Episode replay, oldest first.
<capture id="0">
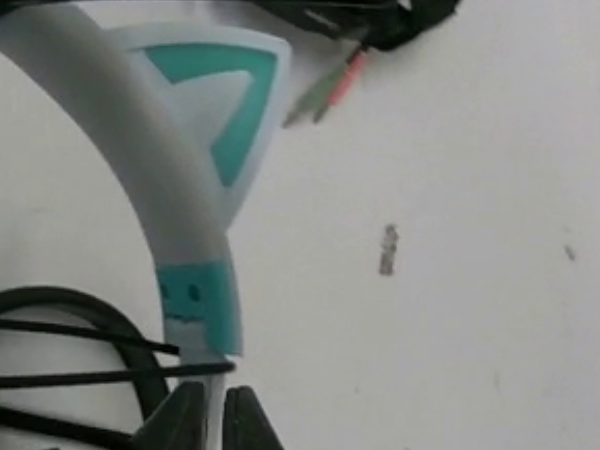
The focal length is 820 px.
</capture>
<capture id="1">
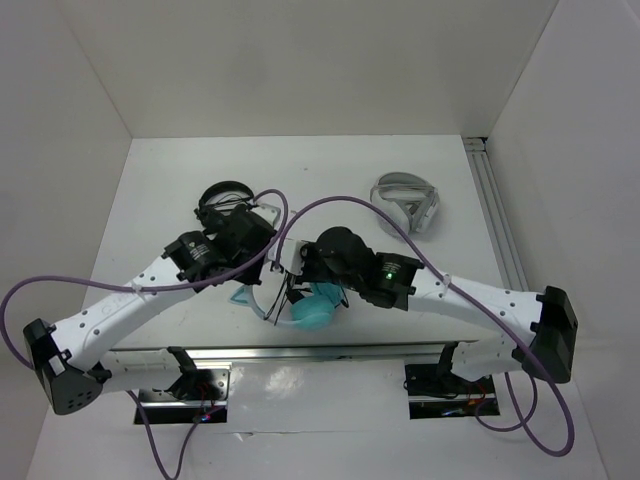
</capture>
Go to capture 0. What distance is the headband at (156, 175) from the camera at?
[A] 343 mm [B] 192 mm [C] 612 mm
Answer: [B] 192 mm
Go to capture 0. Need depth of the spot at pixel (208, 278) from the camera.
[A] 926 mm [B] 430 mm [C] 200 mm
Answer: [C] 200 mm
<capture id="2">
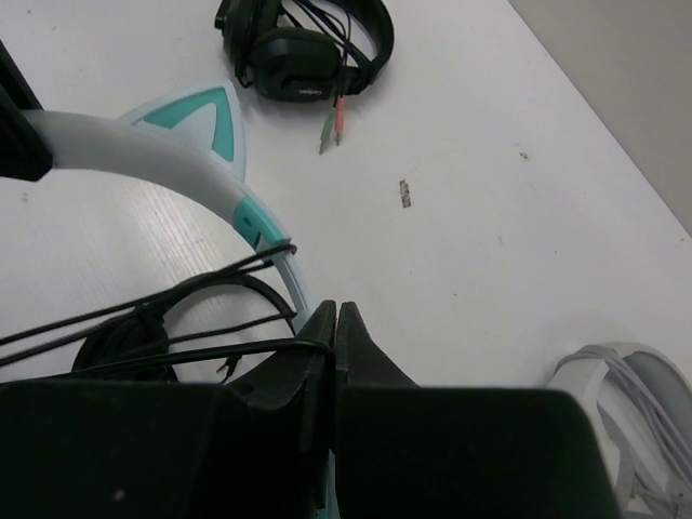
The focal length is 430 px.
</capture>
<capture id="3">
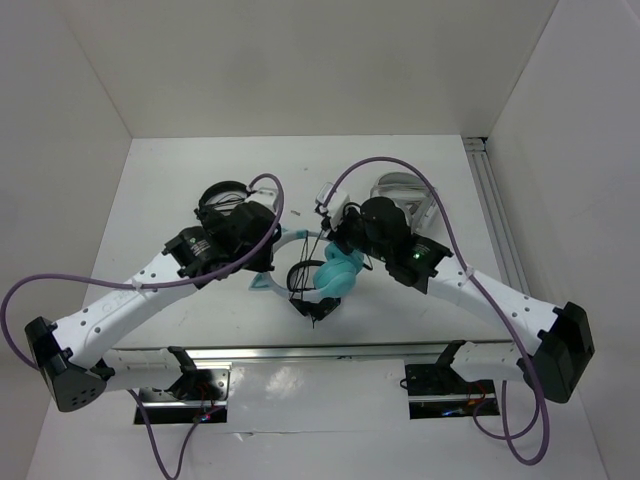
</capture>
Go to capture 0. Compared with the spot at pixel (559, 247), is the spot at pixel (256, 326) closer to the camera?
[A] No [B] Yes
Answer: [B] Yes
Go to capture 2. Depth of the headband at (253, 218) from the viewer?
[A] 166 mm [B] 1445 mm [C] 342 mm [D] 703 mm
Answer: [A] 166 mm
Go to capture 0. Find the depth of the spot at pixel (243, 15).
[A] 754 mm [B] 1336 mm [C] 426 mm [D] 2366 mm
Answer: [C] 426 mm
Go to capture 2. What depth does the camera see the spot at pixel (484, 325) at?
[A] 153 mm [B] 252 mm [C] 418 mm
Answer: [C] 418 mm
